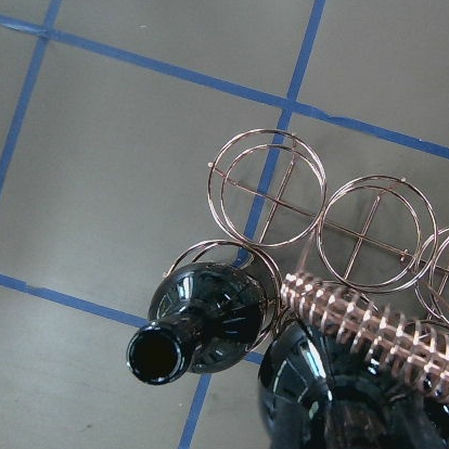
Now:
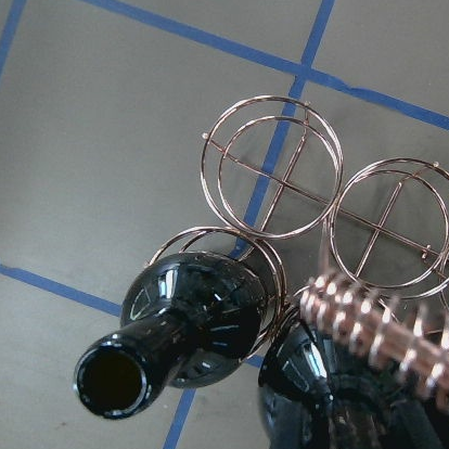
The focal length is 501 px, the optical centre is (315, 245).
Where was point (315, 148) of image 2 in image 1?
[302, 170]
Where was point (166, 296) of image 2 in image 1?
[185, 297]
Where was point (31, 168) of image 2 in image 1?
[54, 199]
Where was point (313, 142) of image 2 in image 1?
[301, 165]
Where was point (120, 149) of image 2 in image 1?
[132, 178]
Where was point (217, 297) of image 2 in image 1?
[227, 297]
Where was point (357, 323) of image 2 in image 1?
moved
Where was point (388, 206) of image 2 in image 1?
[369, 217]
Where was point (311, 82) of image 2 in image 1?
[296, 114]
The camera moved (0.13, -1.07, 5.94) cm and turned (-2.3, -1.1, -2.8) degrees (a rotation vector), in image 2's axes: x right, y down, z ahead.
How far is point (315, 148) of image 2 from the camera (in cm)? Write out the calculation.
Same point in image 1: (302, 170)
Lens distortion: small
With the camera's turn undone = (302, 170) rotated by (2.3, 1.1, 2.8) degrees = (316, 149)
Disparity in x = 316 - 315 = 1 px, too small to triangulate
Depth: about 41.3 cm
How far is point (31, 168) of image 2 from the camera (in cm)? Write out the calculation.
Same point in image 1: (54, 199)
Lens distortion: small
With the camera's turn undone = (54, 199) rotated by (2.3, 1.1, 2.8) degrees = (68, 167)
Disparity in x = 68 - 31 = 37 px
Pixels from centre = 68 - 315 = -247 px
Depth = (focal length * move right - pixels from centre * move ahead) / disparity = (501 * 0.13 - (-247) * 5.94) / 37 = (65.13 - (-1467.18)) / 37 = 1532.31 / 37 = 41.4 cm
